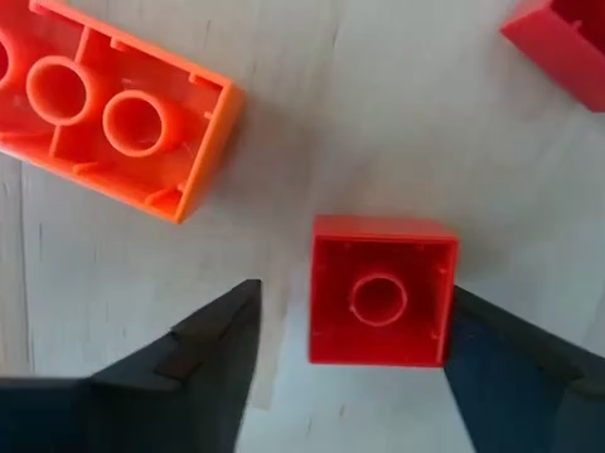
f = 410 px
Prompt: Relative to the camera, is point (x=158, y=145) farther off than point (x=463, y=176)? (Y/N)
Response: N

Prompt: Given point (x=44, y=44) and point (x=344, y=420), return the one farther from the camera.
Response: point (x=344, y=420)

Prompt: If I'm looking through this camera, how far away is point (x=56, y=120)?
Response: around 86 millimeters

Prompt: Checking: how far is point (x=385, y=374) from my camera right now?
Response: around 122 millimeters

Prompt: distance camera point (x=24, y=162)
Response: around 110 millimeters

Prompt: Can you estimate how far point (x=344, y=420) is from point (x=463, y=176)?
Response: around 82 millimeters

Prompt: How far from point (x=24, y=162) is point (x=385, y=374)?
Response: around 117 millimeters

